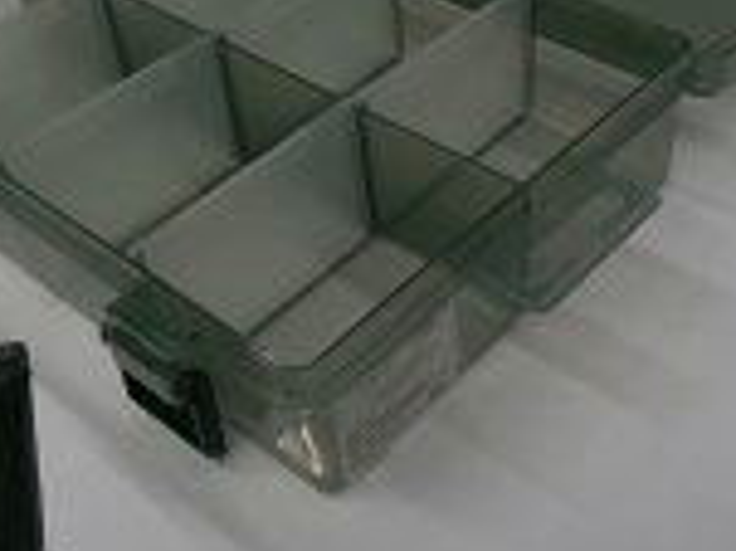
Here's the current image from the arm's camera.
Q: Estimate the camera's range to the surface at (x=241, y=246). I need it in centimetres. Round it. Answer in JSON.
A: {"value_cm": 23}
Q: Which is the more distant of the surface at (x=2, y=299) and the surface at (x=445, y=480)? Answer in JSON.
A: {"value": "surface at (x=2, y=299)"}
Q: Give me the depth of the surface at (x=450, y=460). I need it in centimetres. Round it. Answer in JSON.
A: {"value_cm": 22}
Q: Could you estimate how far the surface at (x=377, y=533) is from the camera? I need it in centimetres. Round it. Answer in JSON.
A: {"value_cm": 21}
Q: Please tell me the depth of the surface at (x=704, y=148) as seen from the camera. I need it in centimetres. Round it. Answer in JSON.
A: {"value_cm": 28}
